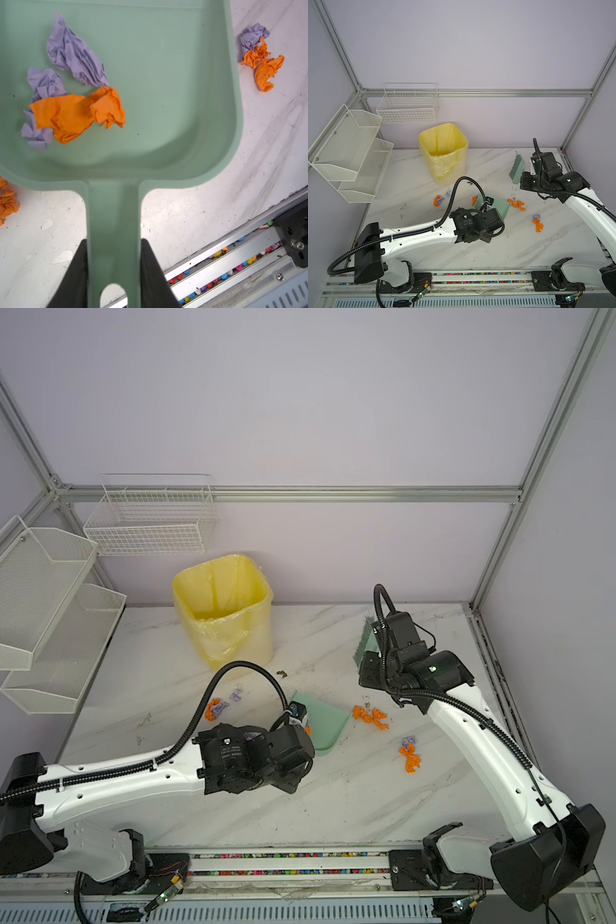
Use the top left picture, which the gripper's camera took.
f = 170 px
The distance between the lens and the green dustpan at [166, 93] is 0.131 meters.
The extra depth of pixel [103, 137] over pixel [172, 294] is 0.051 meters.
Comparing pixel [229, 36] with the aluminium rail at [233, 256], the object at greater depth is the aluminium rail at [233, 256].
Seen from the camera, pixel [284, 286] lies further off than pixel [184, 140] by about 0.165 meters.
